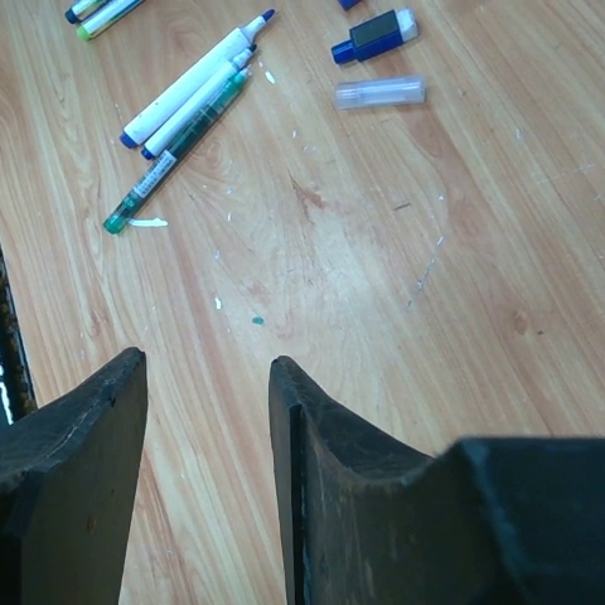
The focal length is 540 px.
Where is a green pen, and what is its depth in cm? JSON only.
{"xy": [190, 135], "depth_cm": 30.3}
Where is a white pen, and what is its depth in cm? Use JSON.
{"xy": [231, 66], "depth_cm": 29.5}
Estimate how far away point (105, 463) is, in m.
0.10
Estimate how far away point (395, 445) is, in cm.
8.5
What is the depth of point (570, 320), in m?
0.21
